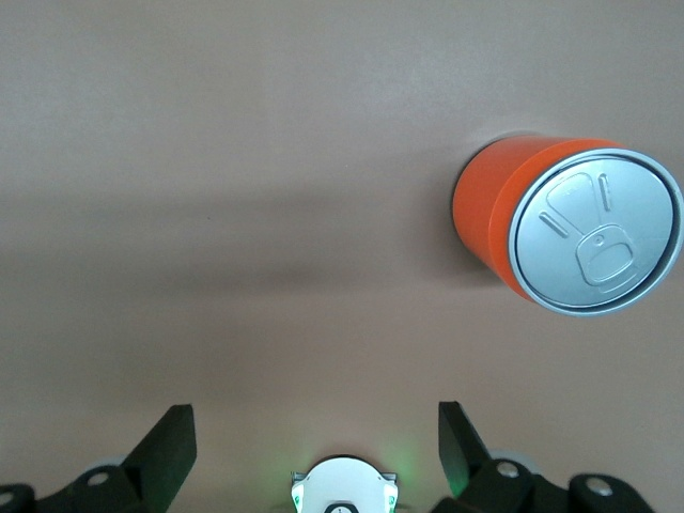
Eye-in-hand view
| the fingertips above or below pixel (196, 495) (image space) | above |
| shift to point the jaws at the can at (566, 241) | right by 22 centimetres, up by 5 centimetres |
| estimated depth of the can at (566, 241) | 39 centimetres |
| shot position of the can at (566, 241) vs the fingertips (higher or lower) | higher |
